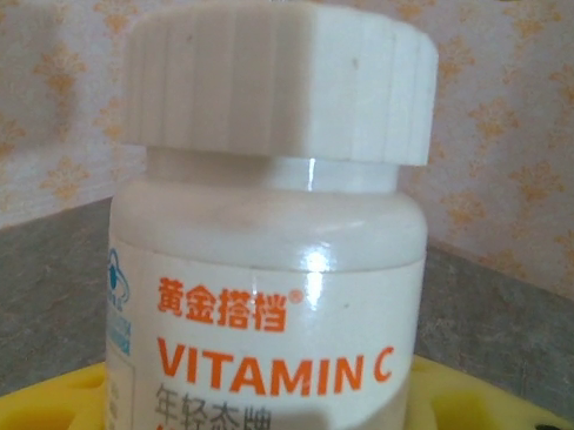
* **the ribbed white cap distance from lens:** 4.6 centimetres
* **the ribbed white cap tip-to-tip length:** 3.8 centimetres
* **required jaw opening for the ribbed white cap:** 1.5 centimetres
